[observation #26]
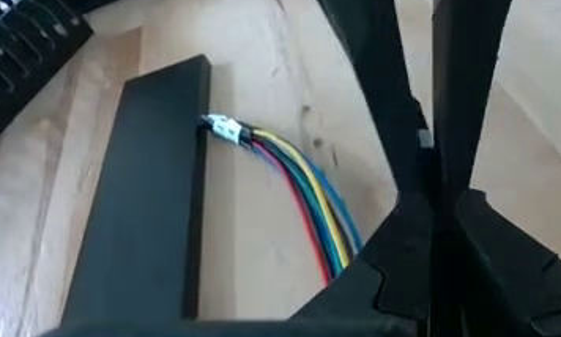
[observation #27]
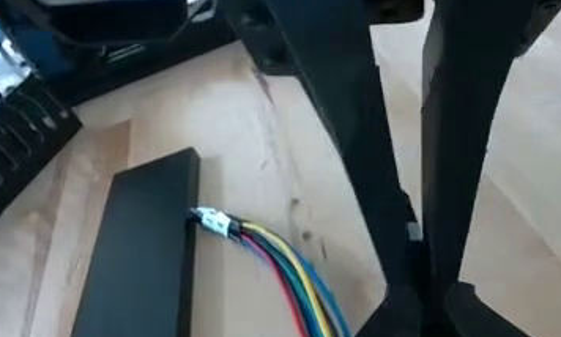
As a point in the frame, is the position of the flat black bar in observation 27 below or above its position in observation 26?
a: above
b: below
b: below
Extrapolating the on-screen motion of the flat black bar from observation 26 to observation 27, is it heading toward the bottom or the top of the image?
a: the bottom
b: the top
a: the bottom
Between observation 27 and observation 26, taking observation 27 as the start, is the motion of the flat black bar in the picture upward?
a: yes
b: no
a: yes
